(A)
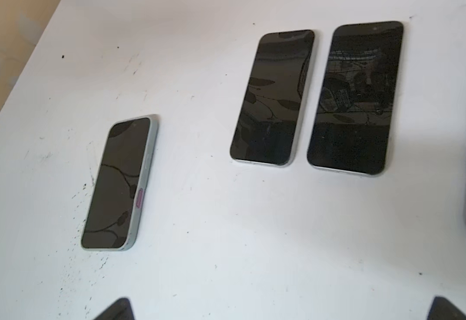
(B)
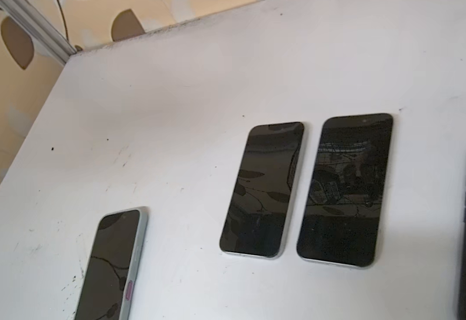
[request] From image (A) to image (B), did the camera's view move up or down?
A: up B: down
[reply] A
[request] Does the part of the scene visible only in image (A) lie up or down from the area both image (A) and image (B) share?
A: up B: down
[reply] B
